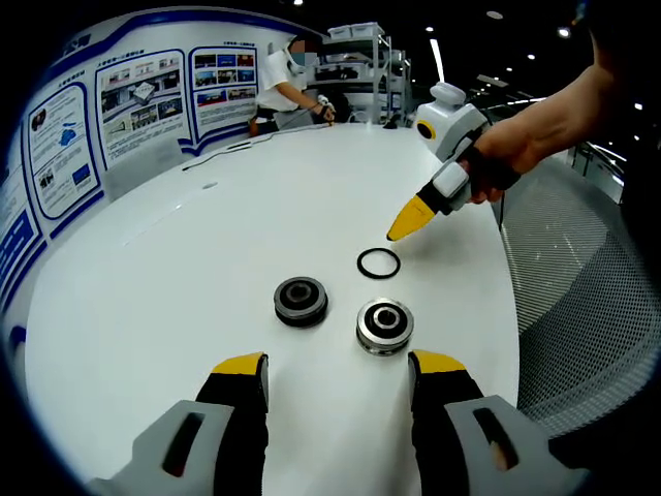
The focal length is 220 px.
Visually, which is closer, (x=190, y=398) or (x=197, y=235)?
(x=190, y=398)

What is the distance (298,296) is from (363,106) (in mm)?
2682

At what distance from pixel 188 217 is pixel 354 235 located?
0.297 metres

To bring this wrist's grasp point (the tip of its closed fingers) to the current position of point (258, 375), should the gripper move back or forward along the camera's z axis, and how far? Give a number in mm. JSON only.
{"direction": "back", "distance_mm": 32}

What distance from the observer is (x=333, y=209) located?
317mm

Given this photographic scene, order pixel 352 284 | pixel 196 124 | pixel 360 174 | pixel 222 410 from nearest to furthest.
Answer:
pixel 222 410 < pixel 352 284 < pixel 360 174 < pixel 196 124

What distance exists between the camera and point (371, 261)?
224 mm

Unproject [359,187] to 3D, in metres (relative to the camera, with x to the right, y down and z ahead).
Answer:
(0.046, -0.120, 0.386)

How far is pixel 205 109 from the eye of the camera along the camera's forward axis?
5.305ft

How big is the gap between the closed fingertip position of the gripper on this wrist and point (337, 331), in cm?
4.6

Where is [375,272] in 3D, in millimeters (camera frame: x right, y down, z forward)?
(40, 19, 212)

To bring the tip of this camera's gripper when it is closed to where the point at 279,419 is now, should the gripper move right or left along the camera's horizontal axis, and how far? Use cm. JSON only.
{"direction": "left", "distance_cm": 3.9}

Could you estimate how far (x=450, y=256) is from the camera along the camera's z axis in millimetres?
227

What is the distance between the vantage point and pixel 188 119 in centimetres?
152.0

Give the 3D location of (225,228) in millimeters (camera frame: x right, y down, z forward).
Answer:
(-156, -35, 285)

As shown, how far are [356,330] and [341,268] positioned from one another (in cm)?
7.8

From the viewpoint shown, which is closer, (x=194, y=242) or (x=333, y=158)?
(x=194, y=242)

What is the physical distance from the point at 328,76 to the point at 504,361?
283.9 cm

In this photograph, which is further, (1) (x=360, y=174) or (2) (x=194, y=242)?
(1) (x=360, y=174)

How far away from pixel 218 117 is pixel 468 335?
267.6 centimetres

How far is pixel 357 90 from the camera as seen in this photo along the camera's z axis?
217.4 cm

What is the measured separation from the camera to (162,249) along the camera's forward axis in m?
0.252

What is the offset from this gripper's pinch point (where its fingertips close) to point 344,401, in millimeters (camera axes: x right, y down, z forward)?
(3, 37, 2)

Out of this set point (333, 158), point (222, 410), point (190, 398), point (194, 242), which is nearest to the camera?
point (222, 410)

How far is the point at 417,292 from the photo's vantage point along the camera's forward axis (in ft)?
0.620

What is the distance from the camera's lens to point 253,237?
0.874 ft

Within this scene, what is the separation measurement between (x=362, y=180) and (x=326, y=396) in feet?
1.254
